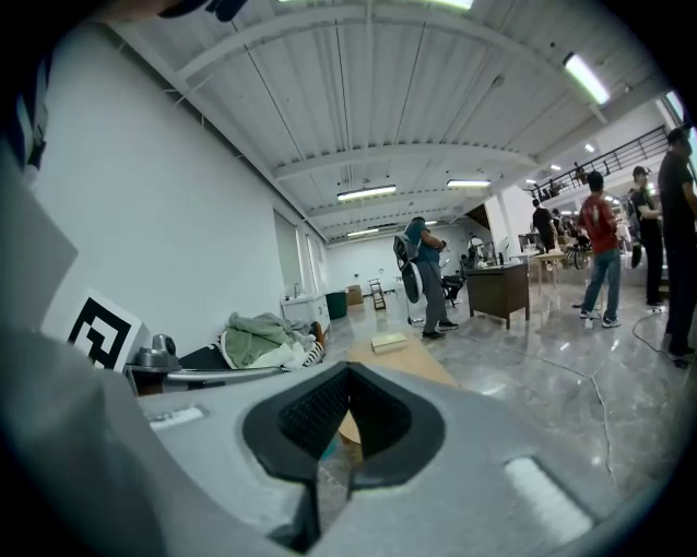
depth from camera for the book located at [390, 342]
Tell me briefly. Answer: The z-distance from the camera to the book located at [390, 342] is 38.0 inches.
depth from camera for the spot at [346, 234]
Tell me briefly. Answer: The z-distance from the camera to the spot at [346, 234] is 187.3 inches.
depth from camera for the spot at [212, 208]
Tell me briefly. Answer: The z-distance from the camera to the spot at [212, 208] is 46.5 inches.
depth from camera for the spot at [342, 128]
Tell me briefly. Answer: The z-distance from the camera to the spot at [342, 128] is 65.8 inches.
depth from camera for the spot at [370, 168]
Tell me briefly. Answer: The z-distance from the camera to the spot at [370, 168] is 104.8 inches.
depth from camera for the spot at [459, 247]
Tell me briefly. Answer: The z-distance from the camera to the spot at [459, 247] is 172.2 inches.
